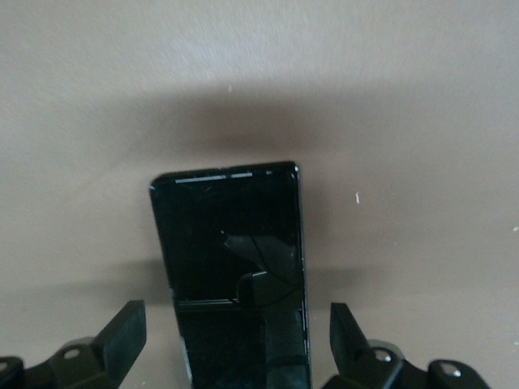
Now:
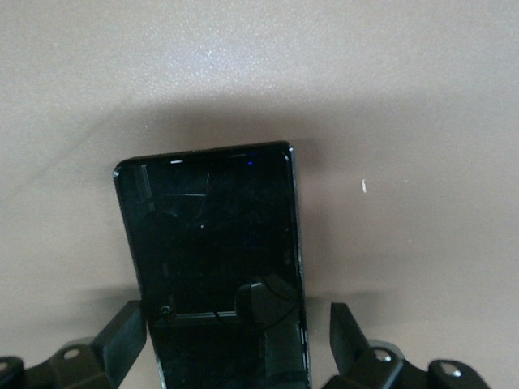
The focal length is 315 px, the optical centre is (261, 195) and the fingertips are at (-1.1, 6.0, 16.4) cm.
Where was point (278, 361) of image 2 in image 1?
[279, 345]
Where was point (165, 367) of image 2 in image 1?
[189, 347]
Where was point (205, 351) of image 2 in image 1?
[222, 334]
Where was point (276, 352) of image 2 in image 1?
[276, 337]
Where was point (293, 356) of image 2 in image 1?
[294, 341]
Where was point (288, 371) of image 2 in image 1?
[289, 355]
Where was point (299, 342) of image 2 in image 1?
[300, 328]
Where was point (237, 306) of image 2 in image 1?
[239, 294]
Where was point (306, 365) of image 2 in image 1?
[307, 350]
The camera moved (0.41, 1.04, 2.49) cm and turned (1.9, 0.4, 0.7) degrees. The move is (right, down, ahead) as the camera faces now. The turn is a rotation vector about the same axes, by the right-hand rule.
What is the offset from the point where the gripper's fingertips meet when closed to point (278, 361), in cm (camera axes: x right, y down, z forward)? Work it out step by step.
In image 1: (279, 345)
Lens distortion: small
Without the rotation = (279, 345) rotated by (-1.9, -0.4, -0.7) degrees = (279, 358)
Shift in y = 358 - 361 = -3 px, too small to triangulate
Depth ≈ 14.7 cm
Right of the camera = (x - centre x) × depth / focal length = (278 - 261) × 14.7 / 315 = 0.8 cm
Down from the camera = (y - centre y) × depth / focal length = (361 - 195) × 14.7 / 315 = 7.7 cm
From the fingertips = (right, down, depth) - fingertips = (0.8, 7.7, 14.7) - (-1.1, 6.0, 16.4) = (1.9, 1.7, -1.7) cm
Between the fingers? maybe
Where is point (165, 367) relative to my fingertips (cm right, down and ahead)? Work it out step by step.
In image 1: (189, 347)
Lens distortion: small
Without the rotation = (189, 347) rotated by (-1.9, -0.4, -0.7) degrees = (187, 361)
Shift in x = 187 - 165 = 22 px
Pixels from centre = 187 - 261 = -74 px
Depth = (focal length × move right - pixels from centre × move ahead) / shift = (315 × 0.41 - (-74) × 2.49) / 22 = (129.15 - (-184.26)) / 22 = 313.41 / 22 = 14.2 cm
Right of the camera = (x - centre x) × depth / focal length = (165 - 261) × 14.2 / 315 = -4.3 cm
Down from the camera = (y - centre y) × depth / focal length = (367 - 195) × 14.2 / 315 = 7.8 cm
From the fingertips = (right, down, depth) - fingertips = (-4.3, 7.8, 14.2) - (-1.1, 6.0, 16.4) = (-3.2, 1.8, -2.2) cm
Between the fingers? maybe
